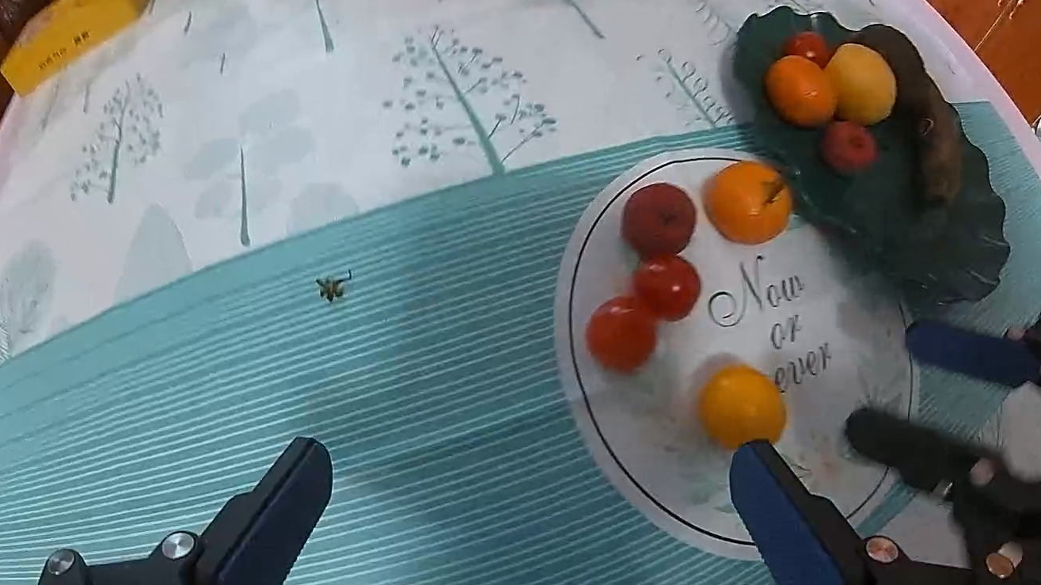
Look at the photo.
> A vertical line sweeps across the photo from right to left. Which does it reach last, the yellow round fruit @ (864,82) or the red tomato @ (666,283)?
the red tomato
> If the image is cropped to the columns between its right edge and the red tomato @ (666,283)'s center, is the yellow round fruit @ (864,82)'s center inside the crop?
yes
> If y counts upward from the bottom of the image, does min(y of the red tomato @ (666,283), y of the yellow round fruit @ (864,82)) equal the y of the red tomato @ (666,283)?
yes
